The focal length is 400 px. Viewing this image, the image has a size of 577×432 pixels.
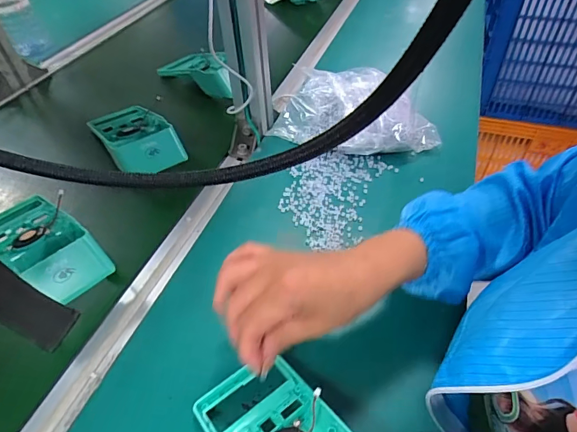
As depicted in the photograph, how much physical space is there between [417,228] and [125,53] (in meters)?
0.822

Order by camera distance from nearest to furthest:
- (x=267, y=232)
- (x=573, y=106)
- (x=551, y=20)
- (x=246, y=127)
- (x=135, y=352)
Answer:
(x=135, y=352), (x=267, y=232), (x=246, y=127), (x=551, y=20), (x=573, y=106)

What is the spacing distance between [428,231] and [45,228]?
411 mm

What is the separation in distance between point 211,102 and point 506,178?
0.527 m

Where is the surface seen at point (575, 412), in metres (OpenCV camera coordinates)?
(0.153, 0.105, 0.201)

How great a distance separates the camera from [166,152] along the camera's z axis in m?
0.533

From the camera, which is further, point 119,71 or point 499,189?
point 119,71

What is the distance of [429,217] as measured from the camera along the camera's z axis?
338mm

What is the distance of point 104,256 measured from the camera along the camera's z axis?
1.384 feet

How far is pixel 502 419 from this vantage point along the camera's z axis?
0.747 feet

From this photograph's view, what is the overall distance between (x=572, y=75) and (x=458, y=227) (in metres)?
1.039

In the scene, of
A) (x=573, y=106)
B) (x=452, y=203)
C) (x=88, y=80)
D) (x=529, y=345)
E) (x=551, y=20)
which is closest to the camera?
(x=529, y=345)

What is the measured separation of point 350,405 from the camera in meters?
0.330

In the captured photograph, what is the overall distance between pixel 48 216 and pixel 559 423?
0.521 metres

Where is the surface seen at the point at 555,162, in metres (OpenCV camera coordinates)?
(0.248, -0.050, 0.351)

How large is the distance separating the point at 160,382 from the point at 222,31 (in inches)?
15.85

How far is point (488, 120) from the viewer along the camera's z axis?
3.902ft

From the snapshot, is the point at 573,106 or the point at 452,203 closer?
the point at 452,203

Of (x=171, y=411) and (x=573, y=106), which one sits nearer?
(x=171, y=411)

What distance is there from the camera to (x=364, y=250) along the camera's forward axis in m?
0.333

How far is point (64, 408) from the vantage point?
34.8 centimetres

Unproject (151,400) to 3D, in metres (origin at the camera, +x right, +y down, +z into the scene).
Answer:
(-0.114, 0.156, 0.350)

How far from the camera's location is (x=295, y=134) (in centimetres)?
58.3
